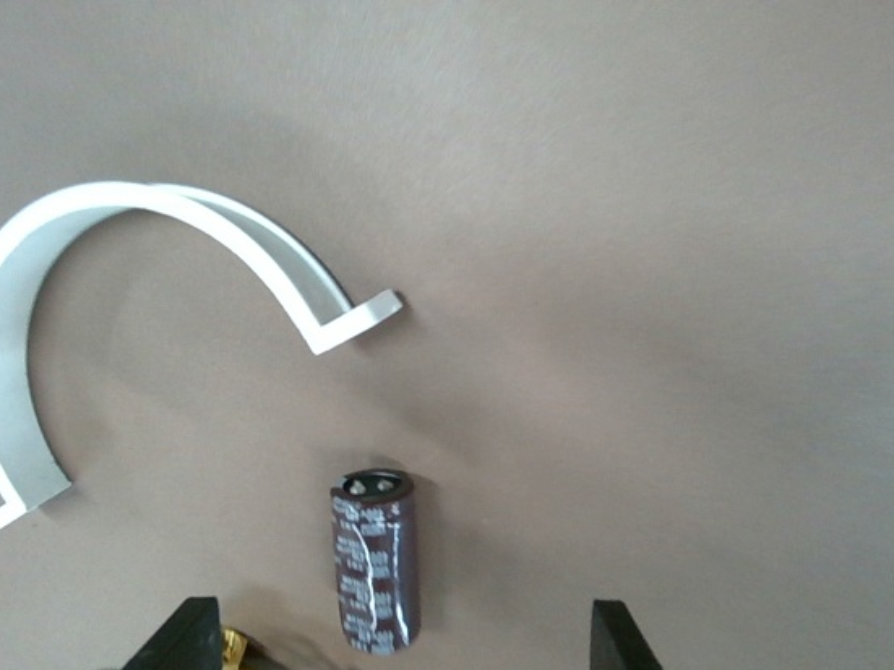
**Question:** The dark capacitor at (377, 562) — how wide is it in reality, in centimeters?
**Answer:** Approximately 2.9 centimeters.

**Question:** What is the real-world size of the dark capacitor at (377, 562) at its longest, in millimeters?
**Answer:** 66 millimeters end to end.

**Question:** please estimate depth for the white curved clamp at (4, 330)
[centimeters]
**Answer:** Somewhere near 24.3 centimeters.

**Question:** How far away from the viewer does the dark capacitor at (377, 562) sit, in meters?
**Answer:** I'd estimate 0.216 meters.

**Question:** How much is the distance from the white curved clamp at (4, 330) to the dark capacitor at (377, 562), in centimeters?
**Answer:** About 17.3 centimeters.

